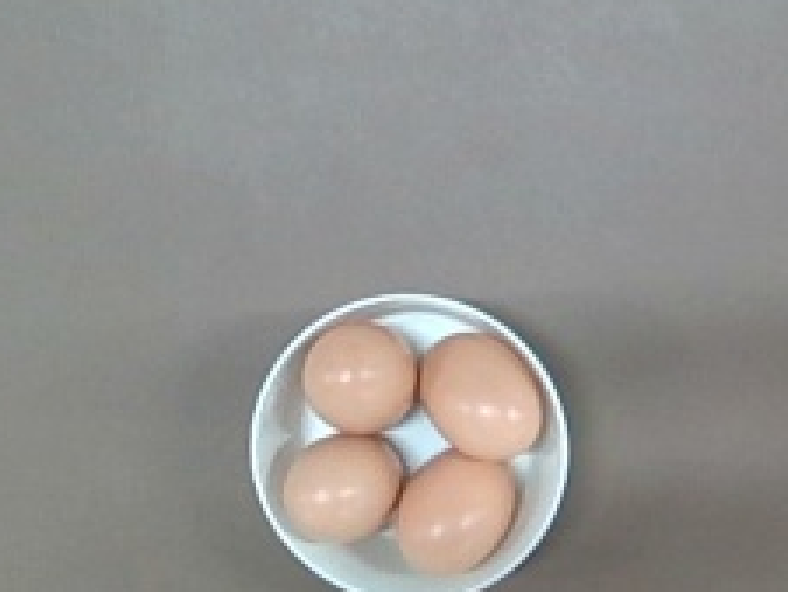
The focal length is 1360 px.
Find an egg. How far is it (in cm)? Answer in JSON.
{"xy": [481, 394], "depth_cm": 50.3}
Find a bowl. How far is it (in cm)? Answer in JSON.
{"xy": [369, 569], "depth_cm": 52.2}
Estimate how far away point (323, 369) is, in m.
0.50
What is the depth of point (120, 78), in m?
0.54
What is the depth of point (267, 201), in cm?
54.0
